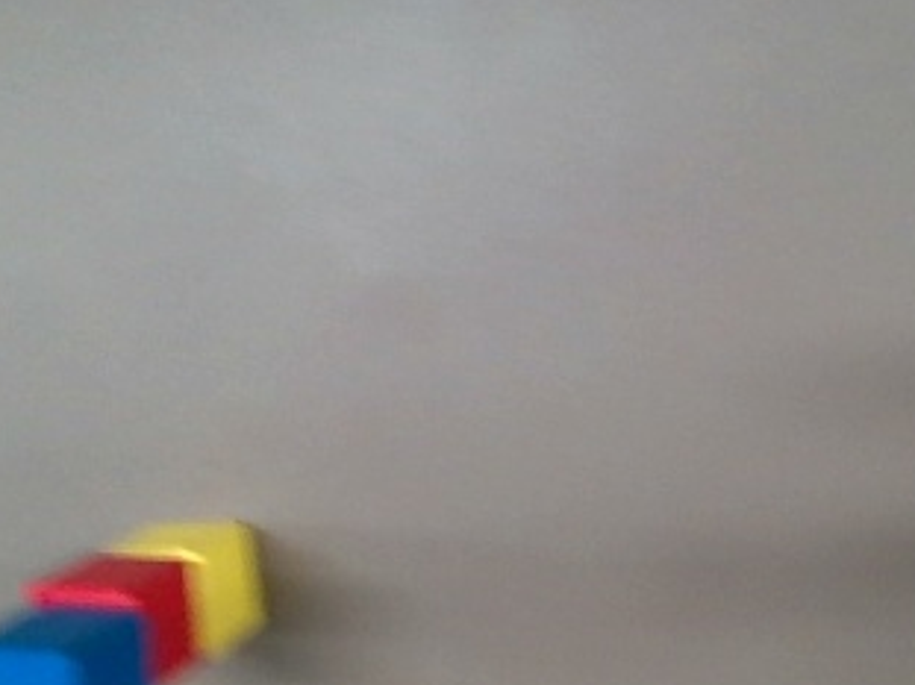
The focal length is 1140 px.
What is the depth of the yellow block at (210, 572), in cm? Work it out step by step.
Real size ≈ 6.5 cm
Edge pixels: (168, 524), (259, 628)
Size in pixels = √((259 − 168)² + (628 − 524)²) = 138 px
Distance = focal length × real size ÷ size in pixels = 1140 × 6.5 ÷ 138 = 53.7 cm
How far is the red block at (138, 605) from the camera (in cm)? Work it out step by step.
Real size ≈ 6.1 cm
Edge pixels: (76, 563), (193, 642)
Size in pixels = √((193 − 76)² + (642 − 563)²) = 141 px
Distance = focal length × real size ÷ size in pixels = 1140 × 6.1 ÷ 141 = 49.3 cm
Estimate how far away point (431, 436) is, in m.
0.514
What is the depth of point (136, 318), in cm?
53.3
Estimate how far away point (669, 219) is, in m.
0.476
